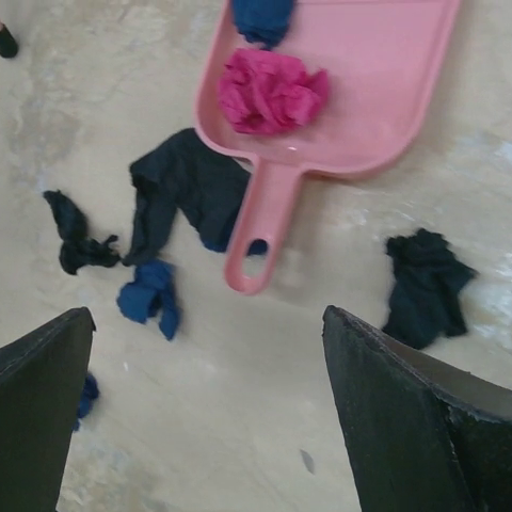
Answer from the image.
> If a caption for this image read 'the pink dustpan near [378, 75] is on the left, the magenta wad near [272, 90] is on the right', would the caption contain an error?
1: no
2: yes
2: yes
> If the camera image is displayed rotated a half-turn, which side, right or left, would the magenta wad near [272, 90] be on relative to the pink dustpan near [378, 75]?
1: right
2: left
1: right
